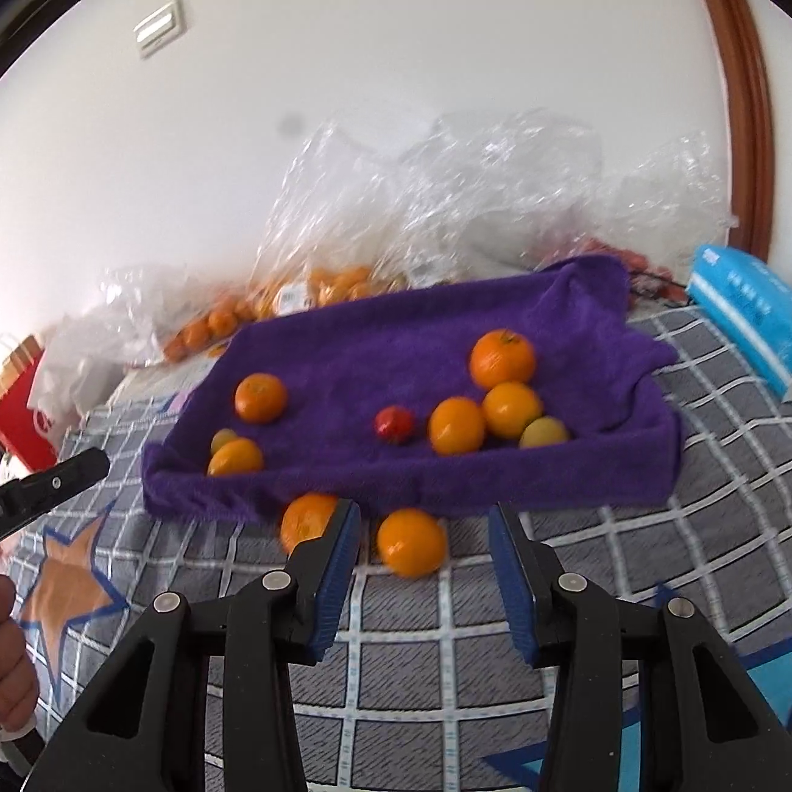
A grasp on the small red tomato seen at (395,424) requires a jaw opening of about 25 mm.
In the comparison between the purple towel-lined tray seen at (387,342) and the small red tomato seen at (395,424), the closer to the camera is the small red tomato.
